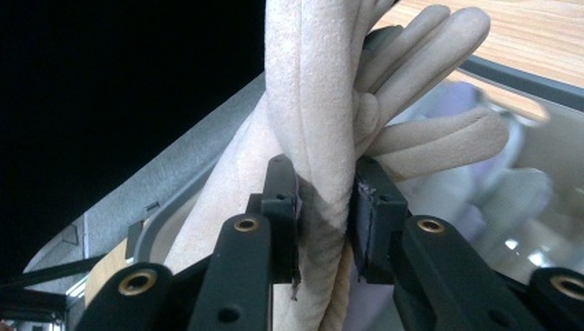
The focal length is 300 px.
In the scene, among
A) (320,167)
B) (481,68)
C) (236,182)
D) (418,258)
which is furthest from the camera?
(481,68)

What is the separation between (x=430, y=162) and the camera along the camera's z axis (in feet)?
0.308

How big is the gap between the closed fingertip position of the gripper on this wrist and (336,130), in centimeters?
3.4

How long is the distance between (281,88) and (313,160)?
2.2 centimetres

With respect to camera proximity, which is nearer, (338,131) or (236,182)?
(338,131)

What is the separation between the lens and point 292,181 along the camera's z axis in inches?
3.33

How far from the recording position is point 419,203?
21.8 cm

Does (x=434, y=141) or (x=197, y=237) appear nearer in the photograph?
(x=434, y=141)

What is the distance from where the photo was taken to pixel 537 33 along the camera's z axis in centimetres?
27.4

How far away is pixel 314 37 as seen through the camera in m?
0.076

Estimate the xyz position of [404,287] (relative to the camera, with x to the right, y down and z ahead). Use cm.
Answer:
(2.6, 2.9, 7.0)

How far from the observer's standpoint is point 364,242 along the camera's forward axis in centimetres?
8.0

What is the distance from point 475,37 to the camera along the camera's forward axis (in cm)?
9.6

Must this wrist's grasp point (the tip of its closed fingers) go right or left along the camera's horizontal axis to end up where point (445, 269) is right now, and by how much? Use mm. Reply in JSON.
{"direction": "right", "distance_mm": 20}

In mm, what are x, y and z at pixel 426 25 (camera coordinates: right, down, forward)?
(45, -47, 100)

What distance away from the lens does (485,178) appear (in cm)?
21.8

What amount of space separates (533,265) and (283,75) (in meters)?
0.210

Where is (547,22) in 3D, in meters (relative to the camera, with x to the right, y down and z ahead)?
(0.237, -0.132, 0.276)

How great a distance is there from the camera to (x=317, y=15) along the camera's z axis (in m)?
0.074

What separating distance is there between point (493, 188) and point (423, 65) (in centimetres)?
16.5

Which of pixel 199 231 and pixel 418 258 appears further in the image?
pixel 199 231

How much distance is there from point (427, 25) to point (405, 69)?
17 millimetres

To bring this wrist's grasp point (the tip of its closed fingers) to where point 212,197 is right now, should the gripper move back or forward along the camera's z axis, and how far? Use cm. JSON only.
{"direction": "forward", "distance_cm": 3.6}

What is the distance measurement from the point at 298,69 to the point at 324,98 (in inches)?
0.41

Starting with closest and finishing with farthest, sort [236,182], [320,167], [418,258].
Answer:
[418,258] < [320,167] < [236,182]

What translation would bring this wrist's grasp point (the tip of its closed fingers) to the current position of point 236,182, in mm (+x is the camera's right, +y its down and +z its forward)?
(-35, 2, 29)

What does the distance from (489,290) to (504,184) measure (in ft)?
0.661
